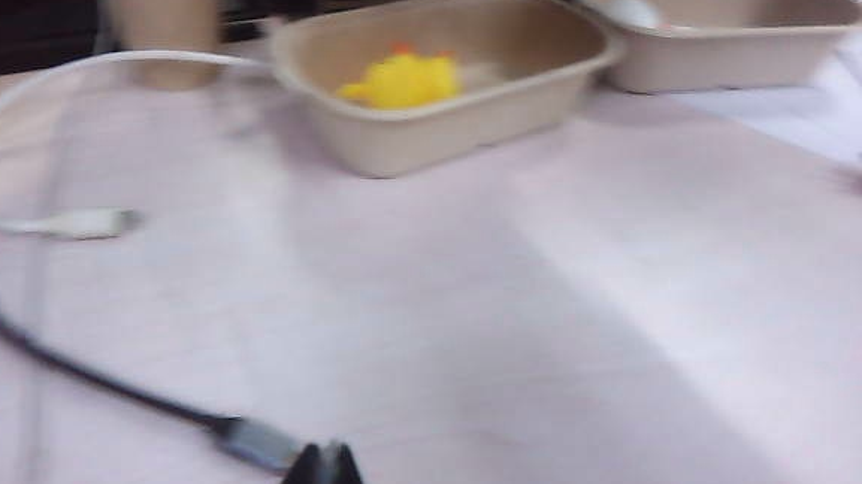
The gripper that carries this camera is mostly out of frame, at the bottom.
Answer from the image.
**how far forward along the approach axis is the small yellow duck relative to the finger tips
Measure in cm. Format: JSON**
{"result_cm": 27.9}

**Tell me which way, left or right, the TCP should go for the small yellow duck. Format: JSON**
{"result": "right"}

